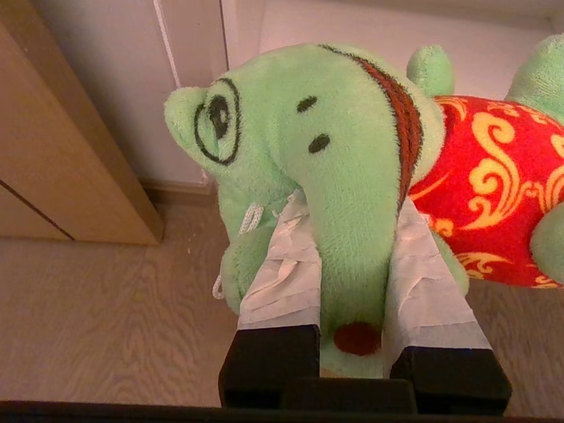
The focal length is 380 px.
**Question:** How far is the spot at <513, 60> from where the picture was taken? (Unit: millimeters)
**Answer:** about 888 millimeters

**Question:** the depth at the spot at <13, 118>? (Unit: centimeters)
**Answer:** about 40.0 centimeters

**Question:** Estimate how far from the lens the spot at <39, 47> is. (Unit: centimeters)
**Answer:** about 33.9 centimeters

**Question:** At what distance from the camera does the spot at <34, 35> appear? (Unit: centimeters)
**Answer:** about 33.3 centimeters

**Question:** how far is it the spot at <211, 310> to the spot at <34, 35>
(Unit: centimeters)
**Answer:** about 48.2 centimeters

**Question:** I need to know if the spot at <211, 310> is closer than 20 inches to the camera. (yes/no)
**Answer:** no

